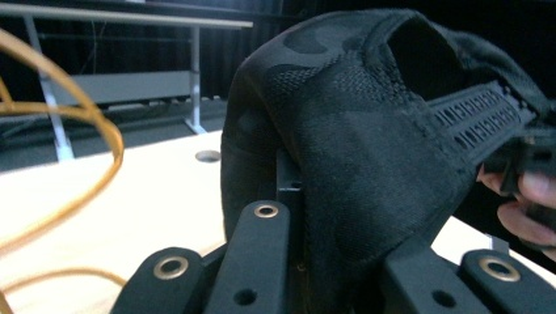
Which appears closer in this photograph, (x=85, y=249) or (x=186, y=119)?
(x=85, y=249)

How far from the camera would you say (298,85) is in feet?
0.275

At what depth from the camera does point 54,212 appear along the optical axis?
0.356 m

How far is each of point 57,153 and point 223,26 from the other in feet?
3.597

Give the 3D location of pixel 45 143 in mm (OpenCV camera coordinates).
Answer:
(-1277, -78, 1547)

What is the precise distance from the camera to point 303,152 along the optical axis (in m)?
0.078

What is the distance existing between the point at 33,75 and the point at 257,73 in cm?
186.8

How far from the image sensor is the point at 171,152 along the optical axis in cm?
51.8

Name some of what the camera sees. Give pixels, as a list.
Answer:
- mesh fabric (367, 145)
- adjuster strap (487, 118)

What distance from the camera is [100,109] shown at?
200.0cm

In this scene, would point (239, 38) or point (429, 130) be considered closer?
point (429, 130)

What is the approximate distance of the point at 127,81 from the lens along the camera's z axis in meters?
1.574

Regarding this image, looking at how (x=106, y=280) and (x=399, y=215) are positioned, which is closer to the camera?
(x=399, y=215)

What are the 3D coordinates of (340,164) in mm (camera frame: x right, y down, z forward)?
(16, 2, 73)

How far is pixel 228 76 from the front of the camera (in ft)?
7.783

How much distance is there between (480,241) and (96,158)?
613mm

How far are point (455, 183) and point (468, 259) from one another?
0.073 feet

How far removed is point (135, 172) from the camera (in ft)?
1.489
